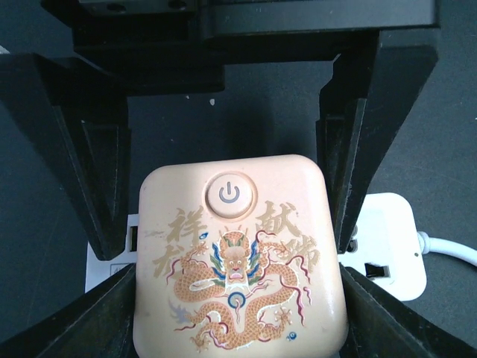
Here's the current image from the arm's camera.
1. If this shot were displayed mirrored, like a selfie preview, is the power button seen at (229,193) on the left or right of the white power strip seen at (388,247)?
right
2. A vertical line starts at the photo's centre and slides sideways. To reach a side edge without ever crossing the white power strip, which way should it slide, left or right?
left
3. If you cropped rows off the bottom of the photo one at a time, which of the white power strip or the power button seen at (229,193) would disappear first?
the white power strip
4. Comparing closeness to the camera, which of these claims is a mistake: the white power strip is nearer or the power button seen at (229,193) is nearer?
the white power strip is nearer
5. If a horizontal line sweeps down the photo from its top edge, which would it touch first, the white power strip or the power button seen at (229,193)?
the power button
